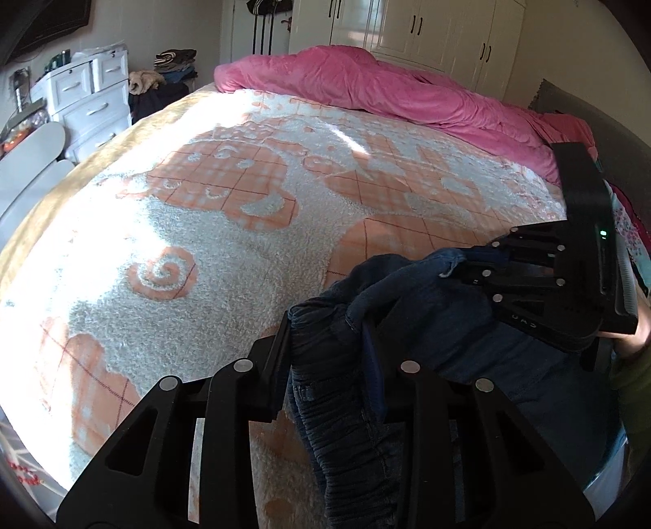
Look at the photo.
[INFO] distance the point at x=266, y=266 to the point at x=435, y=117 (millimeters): 698
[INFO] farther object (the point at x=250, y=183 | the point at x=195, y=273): point at x=250, y=183
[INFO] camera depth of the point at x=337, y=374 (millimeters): 117
